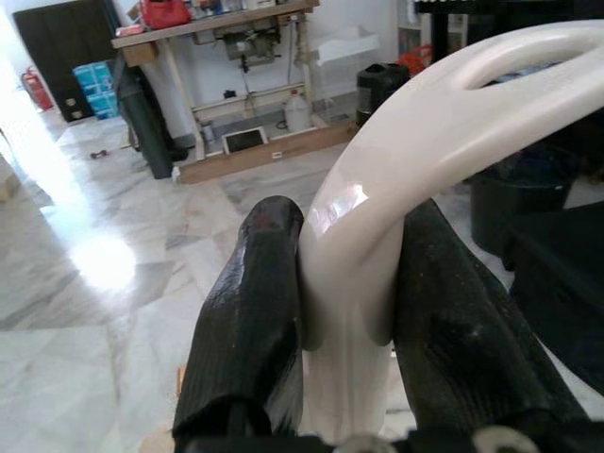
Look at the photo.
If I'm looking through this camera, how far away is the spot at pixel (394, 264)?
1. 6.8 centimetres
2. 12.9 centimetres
1

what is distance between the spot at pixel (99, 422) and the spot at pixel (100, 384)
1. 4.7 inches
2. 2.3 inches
1

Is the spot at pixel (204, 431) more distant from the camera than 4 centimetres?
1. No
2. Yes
2

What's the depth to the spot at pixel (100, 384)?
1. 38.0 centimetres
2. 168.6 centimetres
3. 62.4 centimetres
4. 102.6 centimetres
4

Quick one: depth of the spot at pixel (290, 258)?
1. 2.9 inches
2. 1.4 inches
1

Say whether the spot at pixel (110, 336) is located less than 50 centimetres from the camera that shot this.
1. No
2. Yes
1

